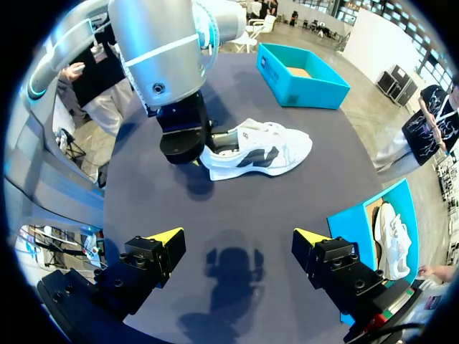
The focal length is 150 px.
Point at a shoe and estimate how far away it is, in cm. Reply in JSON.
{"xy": [262, 147], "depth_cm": 30.6}
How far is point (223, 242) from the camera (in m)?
0.318
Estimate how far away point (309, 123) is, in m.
0.479
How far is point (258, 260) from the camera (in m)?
0.304
